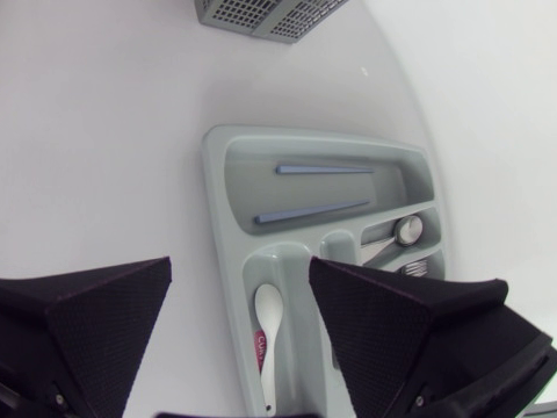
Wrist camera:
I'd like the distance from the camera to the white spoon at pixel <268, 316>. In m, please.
approx. 0.208 m
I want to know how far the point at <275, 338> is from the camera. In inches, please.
approx. 8.2 in
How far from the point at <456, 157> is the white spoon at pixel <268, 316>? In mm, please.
approx. 625 mm
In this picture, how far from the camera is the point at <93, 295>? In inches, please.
approx. 2.0 in
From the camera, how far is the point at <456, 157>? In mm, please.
approx. 560 mm
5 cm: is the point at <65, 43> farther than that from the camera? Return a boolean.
true
